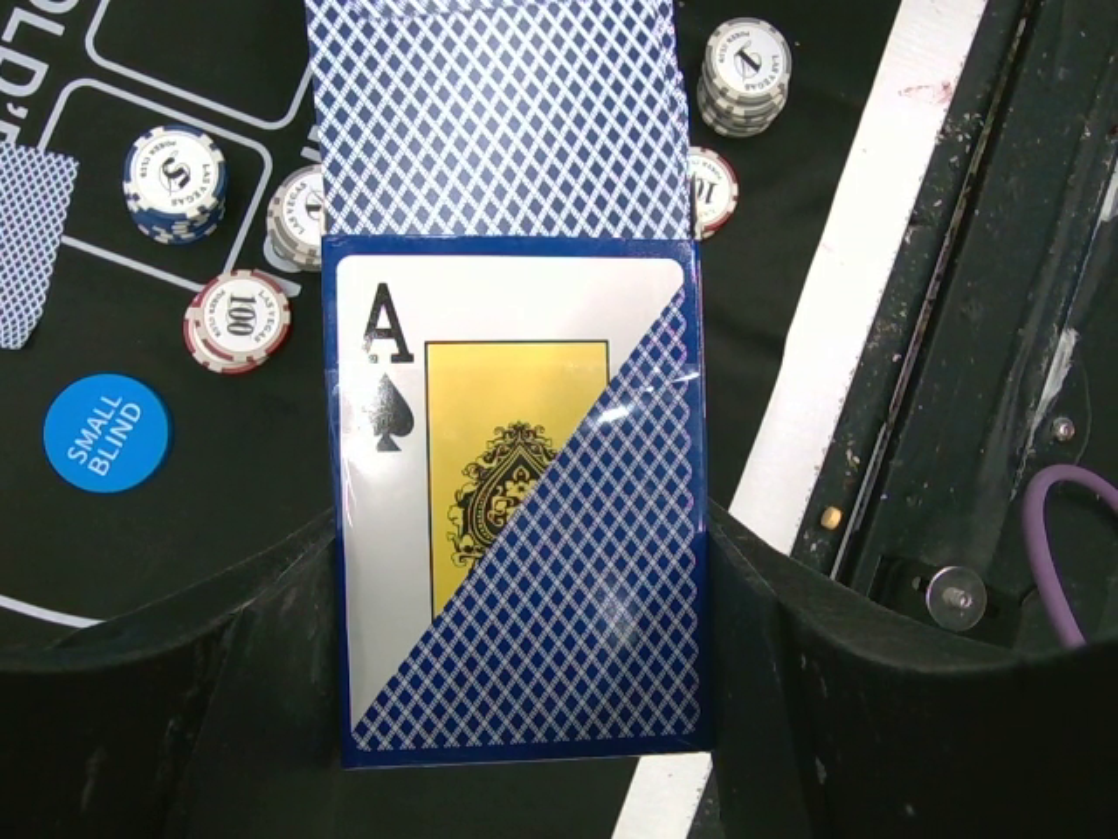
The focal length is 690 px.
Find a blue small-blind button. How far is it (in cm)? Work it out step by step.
Pixel: (107, 434)
Opposite edges: (44, 433), (168, 433)
Apparent size = 168 - 44 = 124 px
Actual size ≈ 5.1 cm
Distance from the camera = focal length · actual size / apparent size = 690 · 5.1 / 124 = 28.4 cm
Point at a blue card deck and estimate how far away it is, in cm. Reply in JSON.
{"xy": [516, 507], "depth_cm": 11.6}
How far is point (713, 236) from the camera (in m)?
0.32
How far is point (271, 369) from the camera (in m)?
0.30
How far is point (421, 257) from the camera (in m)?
0.12
